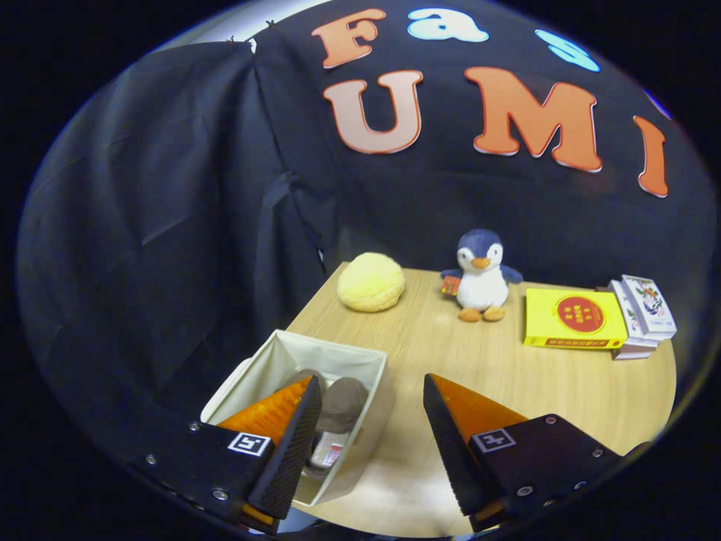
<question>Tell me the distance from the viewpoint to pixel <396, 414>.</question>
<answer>That's 13.8in.</answer>
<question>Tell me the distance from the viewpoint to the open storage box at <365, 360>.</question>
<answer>That's 11.7in.</answer>
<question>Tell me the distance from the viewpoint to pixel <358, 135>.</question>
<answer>That's 26.5in.</answer>
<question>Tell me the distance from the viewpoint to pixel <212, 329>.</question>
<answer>That's 31.1in.</answer>
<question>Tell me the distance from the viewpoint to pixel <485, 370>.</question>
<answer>That's 15.6in.</answer>
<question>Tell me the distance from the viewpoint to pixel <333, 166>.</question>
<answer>That's 31.8in.</answer>
